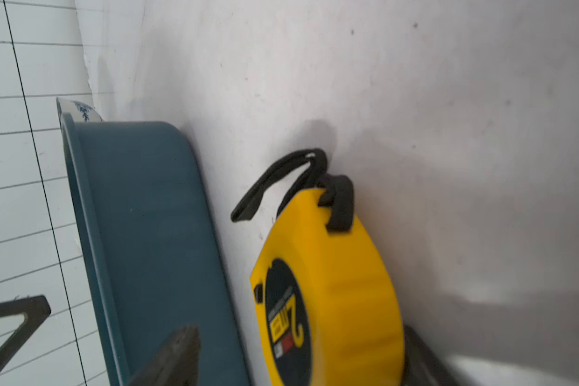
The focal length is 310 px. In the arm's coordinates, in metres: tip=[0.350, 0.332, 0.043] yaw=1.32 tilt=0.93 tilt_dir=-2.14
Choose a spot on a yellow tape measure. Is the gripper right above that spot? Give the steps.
Yellow tape measure: at (332, 305)
Where the gripper would land: (295, 343)
Error right in the picture ~ 0.016 m
Error up in the picture ~ 0.021 m
Picture right, in the arm's axes = (cos(yaw), sin(yaw)) = (cos(1.32), sin(1.32)) = (0.248, 0.969)
Picture up, in the arm's axes = (-sin(yaw), cos(yaw)) = (-0.969, 0.248)
Move = error right * picture right + error up * picture up = 0.016 * (0.248, 0.969) + 0.021 * (-0.969, 0.248) = (-0.016, 0.021) m
Goal = tip + move = (0.350, 0.332) + (-0.016, 0.021) = (0.334, 0.353) m
Distance to move = sqrt((-0.016)**2 + 0.021**2) = 0.026 m
Lined up (within 0.02 m)? 0.026 >= 0.02, so no
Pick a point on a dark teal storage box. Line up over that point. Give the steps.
Dark teal storage box: at (148, 223)
Where the gripper would land: (295, 343)
Error right in the picture ~ -0.106 m
Error up in the picture ~ 0.006 m
Picture right, in the arm's axes = (cos(yaw), sin(yaw)) = (cos(1.32), sin(1.32)) = (0.248, 0.969)
Picture up, in the arm's axes = (-sin(yaw), cos(yaw)) = (-0.969, 0.248)
Move = error right * picture right + error up * picture up = -0.106 * (0.248, 0.969) + 0.006 * (-0.969, 0.248) = (-0.032, -0.101) m
Goal = tip + move = (0.350, 0.332) + (-0.032, -0.101) = (0.318, 0.231) m
Distance to move = sqrt((-0.032)**2 + (-0.101)**2) = 0.106 m
Lined up before moving (within 0.02 m)? 0.106 >= 0.02, so no
